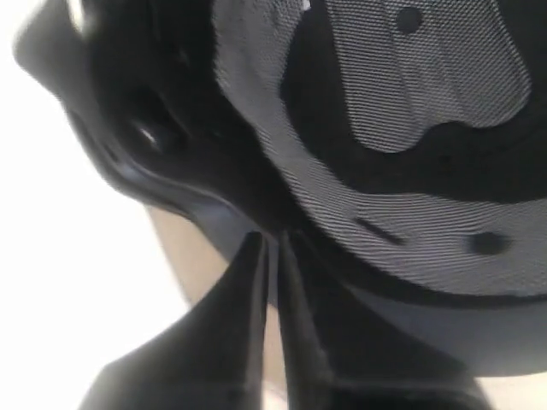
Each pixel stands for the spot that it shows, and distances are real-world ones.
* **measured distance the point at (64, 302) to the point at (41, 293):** 1.8 cm
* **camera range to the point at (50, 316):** 28.3 cm
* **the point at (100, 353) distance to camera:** 27.7 cm
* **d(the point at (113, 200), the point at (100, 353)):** 10.1 cm
